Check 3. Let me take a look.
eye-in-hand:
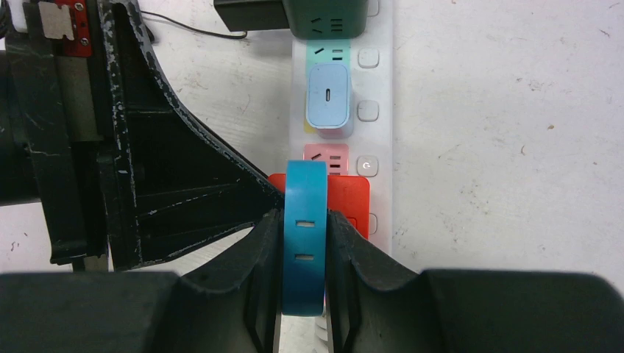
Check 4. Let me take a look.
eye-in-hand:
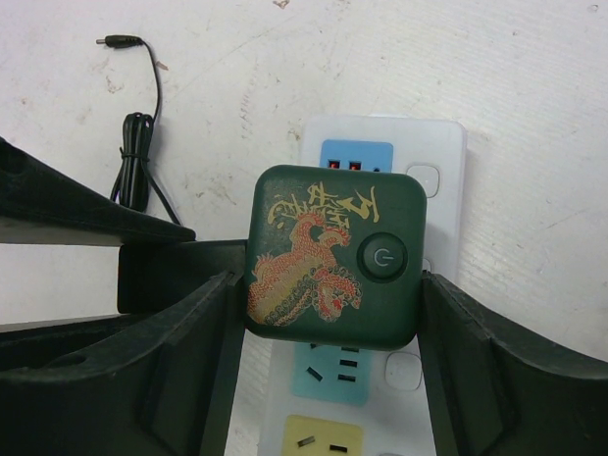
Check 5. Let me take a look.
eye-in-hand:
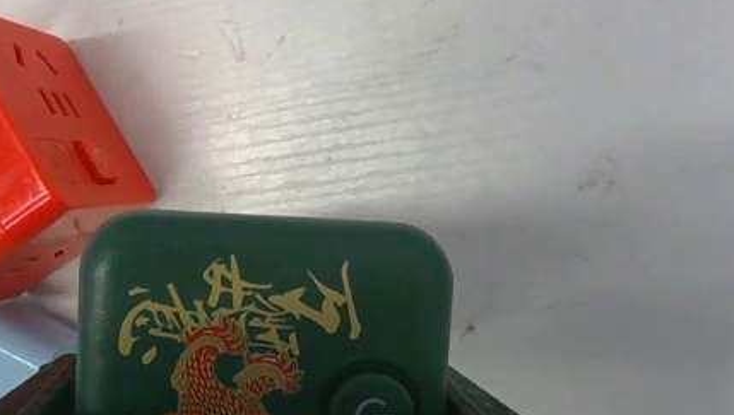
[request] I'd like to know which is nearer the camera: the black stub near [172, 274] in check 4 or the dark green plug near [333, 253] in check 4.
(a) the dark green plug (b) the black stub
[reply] (a)
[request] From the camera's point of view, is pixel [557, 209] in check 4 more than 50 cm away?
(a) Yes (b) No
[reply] (b)
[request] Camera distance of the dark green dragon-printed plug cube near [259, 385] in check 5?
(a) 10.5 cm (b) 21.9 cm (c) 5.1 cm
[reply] (a)
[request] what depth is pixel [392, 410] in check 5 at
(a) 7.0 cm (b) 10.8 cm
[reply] (b)
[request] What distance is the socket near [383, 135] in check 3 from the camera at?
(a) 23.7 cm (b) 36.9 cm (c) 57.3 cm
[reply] (a)
